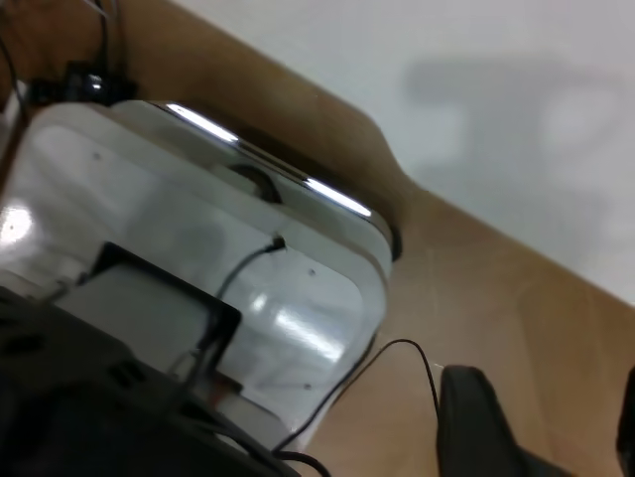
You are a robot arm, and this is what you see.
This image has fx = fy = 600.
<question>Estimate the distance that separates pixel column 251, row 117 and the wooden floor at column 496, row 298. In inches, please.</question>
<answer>Taking depth into account, pixel column 251, row 117 and the wooden floor at column 496, row 298 are 27.3 in apart.</answer>
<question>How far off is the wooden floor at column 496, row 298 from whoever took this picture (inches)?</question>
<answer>From the lens, the wooden floor at column 496, row 298 is about 54.4 in away.</answer>
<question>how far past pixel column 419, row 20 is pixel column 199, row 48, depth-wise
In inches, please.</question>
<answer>The depth gap between pixel column 419, row 20 and the farther pixel column 199, row 48 is 37.5 in.</answer>
